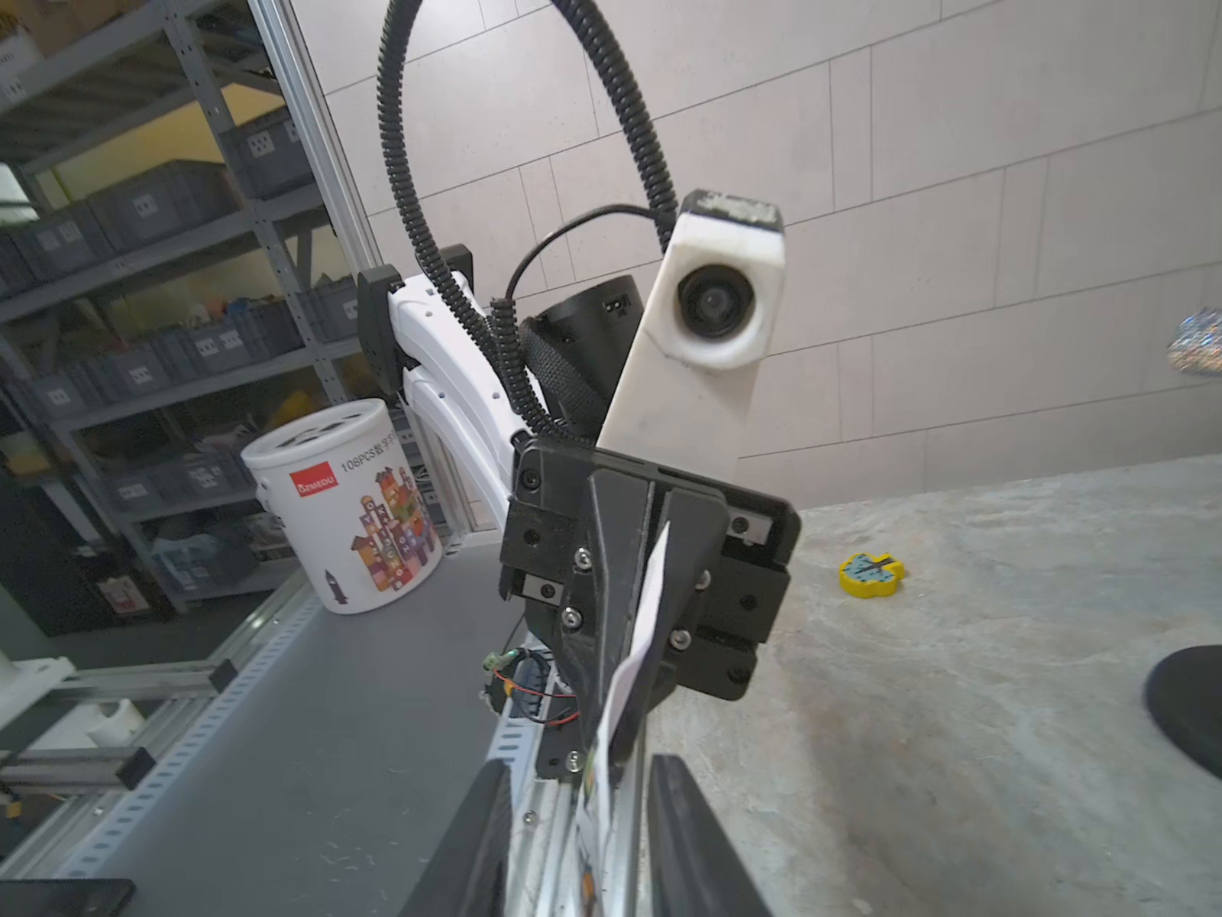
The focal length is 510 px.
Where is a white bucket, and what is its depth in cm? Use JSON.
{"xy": [333, 472], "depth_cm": 61.7}
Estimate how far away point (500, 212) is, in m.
0.627
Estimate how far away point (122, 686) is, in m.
0.665
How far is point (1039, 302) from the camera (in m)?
0.552
